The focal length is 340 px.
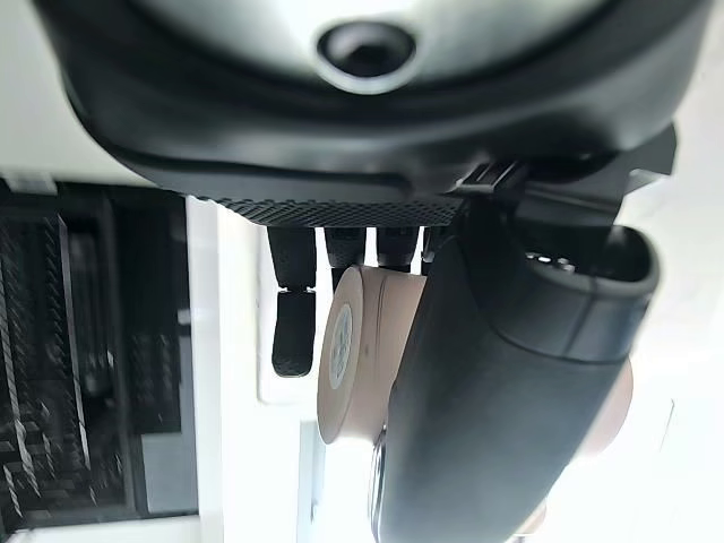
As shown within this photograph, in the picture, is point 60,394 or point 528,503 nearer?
point 528,503

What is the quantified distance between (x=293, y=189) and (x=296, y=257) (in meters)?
0.084

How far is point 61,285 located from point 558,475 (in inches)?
27.44

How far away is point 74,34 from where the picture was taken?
0.038m

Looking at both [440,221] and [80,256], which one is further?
[80,256]

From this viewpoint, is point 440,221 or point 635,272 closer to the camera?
point 635,272

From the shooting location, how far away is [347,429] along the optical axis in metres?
0.111

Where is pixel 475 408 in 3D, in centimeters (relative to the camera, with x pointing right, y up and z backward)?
(1.9, -2.4, -6.6)

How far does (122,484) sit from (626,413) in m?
0.799

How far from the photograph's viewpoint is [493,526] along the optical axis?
0.079 metres

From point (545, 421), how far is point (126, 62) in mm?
84

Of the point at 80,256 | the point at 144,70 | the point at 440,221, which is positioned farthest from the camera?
the point at 80,256

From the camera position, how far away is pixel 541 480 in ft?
0.233

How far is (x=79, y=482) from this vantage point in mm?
590

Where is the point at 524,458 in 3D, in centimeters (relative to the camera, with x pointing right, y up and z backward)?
(2.9, -3.5, -6.9)

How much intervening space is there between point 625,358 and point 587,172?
3.2 centimetres

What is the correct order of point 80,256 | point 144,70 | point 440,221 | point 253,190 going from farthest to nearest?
point 80,256, point 440,221, point 253,190, point 144,70

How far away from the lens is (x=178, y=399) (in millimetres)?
611

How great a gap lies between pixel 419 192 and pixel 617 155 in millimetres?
32

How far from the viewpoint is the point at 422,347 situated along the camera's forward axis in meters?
0.075

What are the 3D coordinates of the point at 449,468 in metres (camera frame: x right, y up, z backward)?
(0.015, -0.039, -0.073)

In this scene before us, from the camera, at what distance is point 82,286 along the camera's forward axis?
1.758ft

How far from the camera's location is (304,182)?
0.206ft
